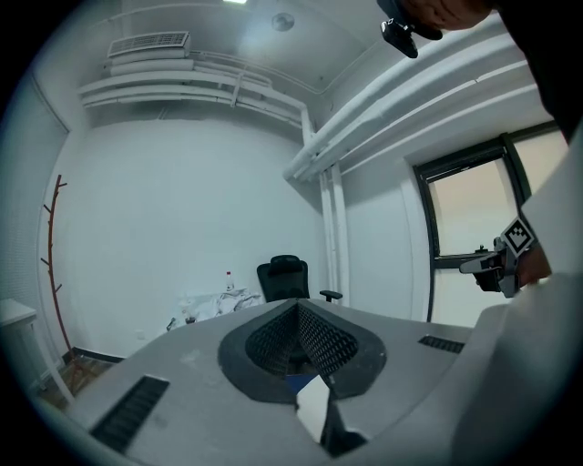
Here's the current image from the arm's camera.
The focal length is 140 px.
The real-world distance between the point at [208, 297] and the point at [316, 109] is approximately 93.4 in.
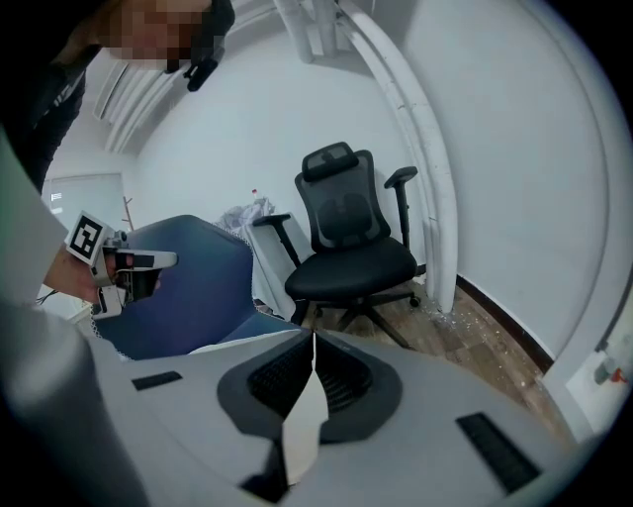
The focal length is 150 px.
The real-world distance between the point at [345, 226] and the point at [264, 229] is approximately 18.1 in.
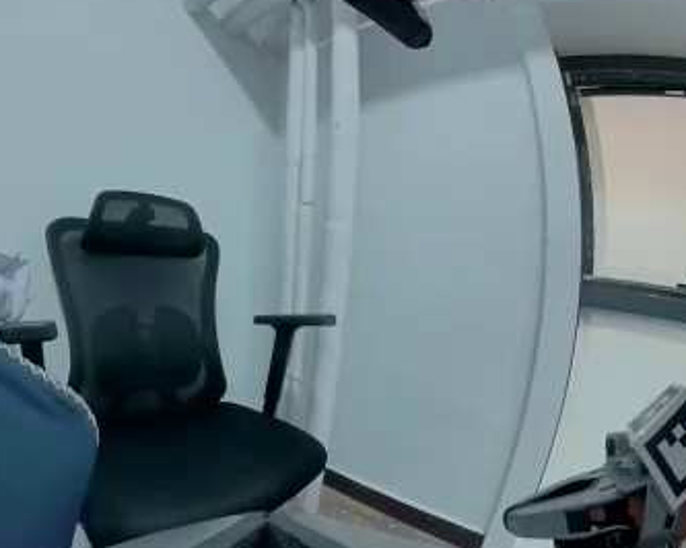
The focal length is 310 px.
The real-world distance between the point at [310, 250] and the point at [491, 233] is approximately 20.9 in.
